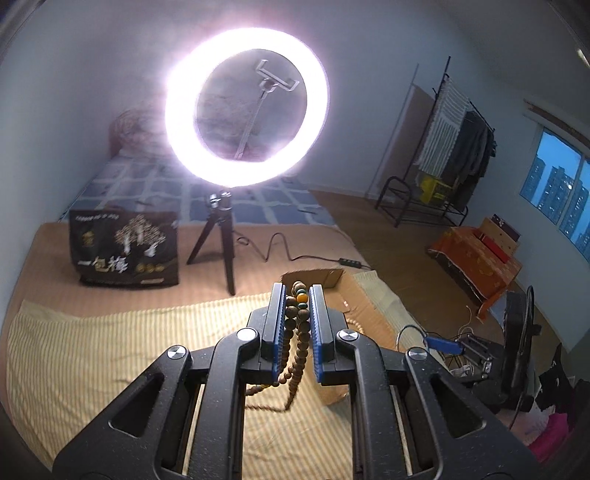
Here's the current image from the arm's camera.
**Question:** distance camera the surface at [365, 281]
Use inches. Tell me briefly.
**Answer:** From the lens, the surface at [365, 281] is about 23.0 inches away.

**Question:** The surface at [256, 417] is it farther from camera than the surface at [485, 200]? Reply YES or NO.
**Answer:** NO

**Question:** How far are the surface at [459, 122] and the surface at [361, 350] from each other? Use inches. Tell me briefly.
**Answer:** Straight-line distance, the surface at [459, 122] to the surface at [361, 350]: 97.1 inches.

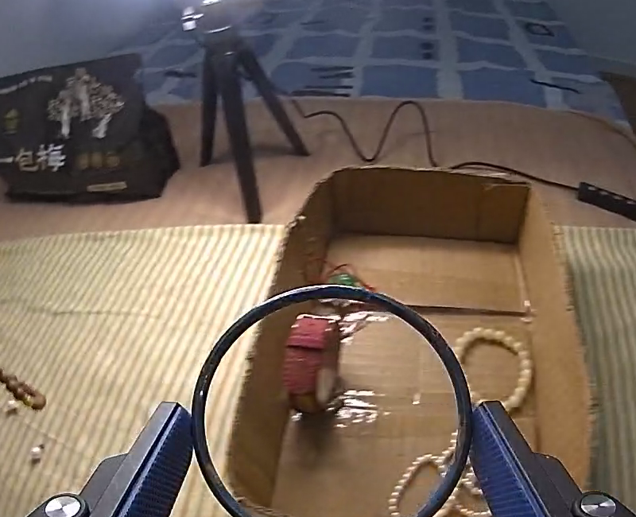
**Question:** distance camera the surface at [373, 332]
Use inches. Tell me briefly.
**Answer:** From the lens, the surface at [373, 332] is about 13.0 inches away.

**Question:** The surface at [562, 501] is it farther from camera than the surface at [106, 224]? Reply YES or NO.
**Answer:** NO

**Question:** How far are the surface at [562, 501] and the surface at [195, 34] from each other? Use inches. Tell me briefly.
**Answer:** Straight-line distance, the surface at [562, 501] to the surface at [195, 34]: 16.8 inches.

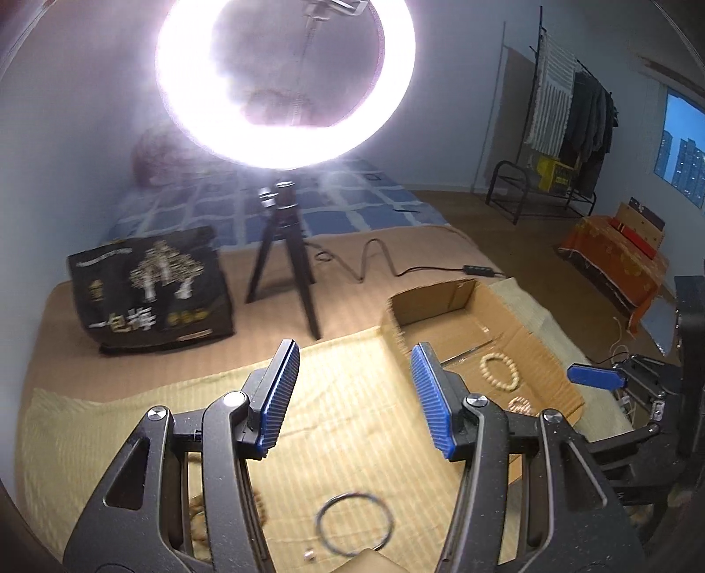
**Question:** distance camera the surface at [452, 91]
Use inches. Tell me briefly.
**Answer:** From the lens, the surface at [452, 91] is about 56.8 inches away.

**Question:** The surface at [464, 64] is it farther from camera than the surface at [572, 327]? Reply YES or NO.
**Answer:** YES

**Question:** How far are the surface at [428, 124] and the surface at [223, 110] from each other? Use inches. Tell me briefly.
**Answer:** Straight-line distance, the surface at [428, 124] to the surface at [223, 110]: 69.1 inches.

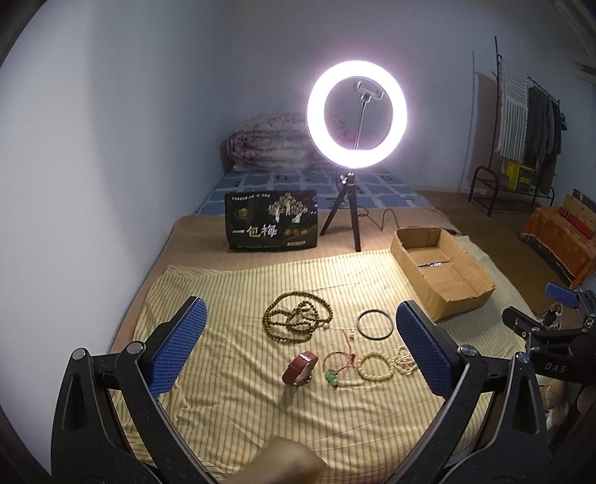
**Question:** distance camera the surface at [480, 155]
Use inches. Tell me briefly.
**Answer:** From the lens, the surface at [480, 155] is about 68.5 inches away.

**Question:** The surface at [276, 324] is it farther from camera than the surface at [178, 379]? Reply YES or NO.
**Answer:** YES

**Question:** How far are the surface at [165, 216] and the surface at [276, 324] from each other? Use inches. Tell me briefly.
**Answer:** Straight-line distance, the surface at [165, 216] to the surface at [276, 324]: 19.6 inches.

